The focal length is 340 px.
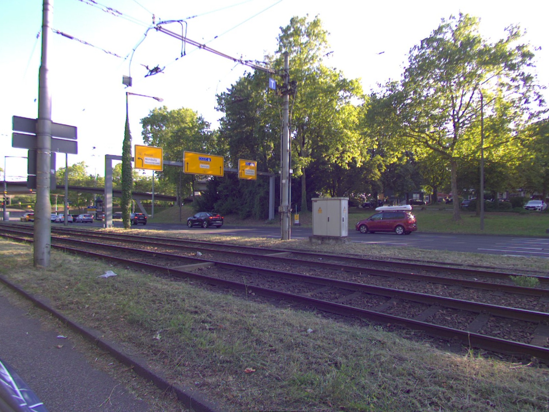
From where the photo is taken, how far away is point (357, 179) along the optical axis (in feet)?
148

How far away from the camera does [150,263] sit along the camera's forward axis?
1034 centimetres

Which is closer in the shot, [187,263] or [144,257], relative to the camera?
[187,263]

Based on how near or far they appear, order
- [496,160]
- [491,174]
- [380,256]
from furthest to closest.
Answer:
1. [491,174]
2. [496,160]
3. [380,256]

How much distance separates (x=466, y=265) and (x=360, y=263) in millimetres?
2770

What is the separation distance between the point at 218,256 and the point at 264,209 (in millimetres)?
30654

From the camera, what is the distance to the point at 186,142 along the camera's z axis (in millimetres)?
54833

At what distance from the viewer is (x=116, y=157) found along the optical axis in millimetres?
27819

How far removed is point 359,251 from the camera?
1149 centimetres

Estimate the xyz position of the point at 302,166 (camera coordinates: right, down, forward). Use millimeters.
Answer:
(3059, -4124, 36711)

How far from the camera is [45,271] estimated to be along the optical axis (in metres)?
7.71

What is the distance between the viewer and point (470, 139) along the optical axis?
26.0 meters

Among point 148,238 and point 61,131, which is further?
point 148,238

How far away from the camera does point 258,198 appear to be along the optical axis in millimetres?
41974

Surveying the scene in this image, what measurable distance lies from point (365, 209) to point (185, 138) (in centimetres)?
3084

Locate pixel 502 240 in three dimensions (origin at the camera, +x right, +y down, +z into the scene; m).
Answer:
(12.36, 1.83, 18.38)

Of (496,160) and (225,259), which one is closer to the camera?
(225,259)

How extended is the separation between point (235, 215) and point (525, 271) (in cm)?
4086

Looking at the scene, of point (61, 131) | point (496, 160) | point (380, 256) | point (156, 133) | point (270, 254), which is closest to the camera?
point (61, 131)

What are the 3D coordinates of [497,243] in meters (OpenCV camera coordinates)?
(10.84, 1.78, 16.49)

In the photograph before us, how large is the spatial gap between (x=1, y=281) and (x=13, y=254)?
182 inches

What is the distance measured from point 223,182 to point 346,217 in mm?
41935

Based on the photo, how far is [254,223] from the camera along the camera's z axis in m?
42.6
